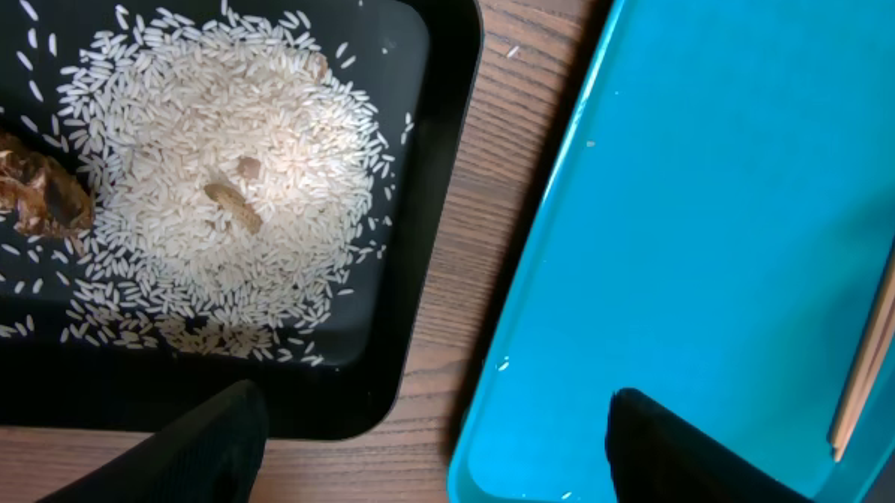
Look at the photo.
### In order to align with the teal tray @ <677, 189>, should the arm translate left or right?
Looks like right.

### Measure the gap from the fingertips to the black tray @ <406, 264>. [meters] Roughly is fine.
roughly 0.12 m

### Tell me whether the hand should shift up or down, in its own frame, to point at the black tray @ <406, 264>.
Move the gripper down.

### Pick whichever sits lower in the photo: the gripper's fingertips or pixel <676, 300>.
In the photo, the gripper's fingertips appear lower than pixel <676, 300>.

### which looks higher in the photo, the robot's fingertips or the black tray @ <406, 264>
The black tray @ <406, 264> is higher in the photo.

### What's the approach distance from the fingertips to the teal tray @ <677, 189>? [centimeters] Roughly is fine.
16 cm ahead.

